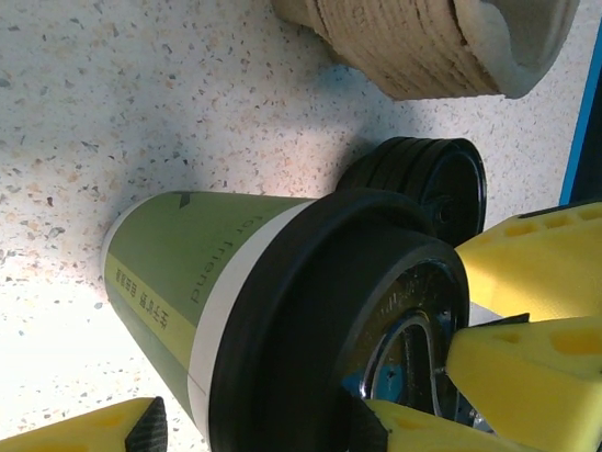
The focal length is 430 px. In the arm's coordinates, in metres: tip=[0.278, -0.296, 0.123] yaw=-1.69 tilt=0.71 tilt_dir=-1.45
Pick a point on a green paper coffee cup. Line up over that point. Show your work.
Green paper coffee cup: pixel (169, 297)
Where the gripper would land: (256, 419)
Gap right in the picture ≈ 0.000 m
Gap up in the picture ≈ 0.018 m
Picture right, in the arm's axes = (cos(yaw), sin(yaw)) = (cos(-1.69), sin(-1.69)) = (-0.119, -0.993)
Picture up, in the arm's axes = (-sin(yaw), cos(yaw)) = (0.993, -0.119)
Move = gap right × picture right + gap up × picture up = 0.000 × (-0.119, -0.993) + 0.018 × (0.993, -0.119) = (0.018, -0.002) m
New position = tip + move = (0.278, -0.296) + (0.018, -0.002) = (0.296, -0.298) m
Length of the move = √(0.018² + (-0.002)²) = 0.018 m
Lined up to begin with (within 0.02 m)? 0.018 < 0.02, so yes
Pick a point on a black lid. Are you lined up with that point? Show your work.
Black lid: pixel (339, 362)
Where the gripper would land: (256, 419)
Gap right in the picture ≈ 0.009 m
Gap up in the picture ≈ 0.018 m
Picture right, in the arm's axes = (cos(yaw), sin(yaw)) = (cos(-1.69), sin(-1.69)) = (-0.119, -0.993)
Picture up, in the arm's axes = (-sin(yaw), cos(yaw)) = (0.993, -0.119)
Move = gap right × picture right + gap up × picture up = 0.009 × (-0.119, -0.993) + 0.018 × (0.993, -0.119) = (0.017, -0.011) m
New position = tip + move = (0.278, -0.296) + (0.017, -0.011) = (0.295, -0.307) m
Length of the move = √(0.017² + (-0.011)²) = 0.02025 m
Lined up (within 0.02 m)? 0.02025 ≥ 0.02, so no
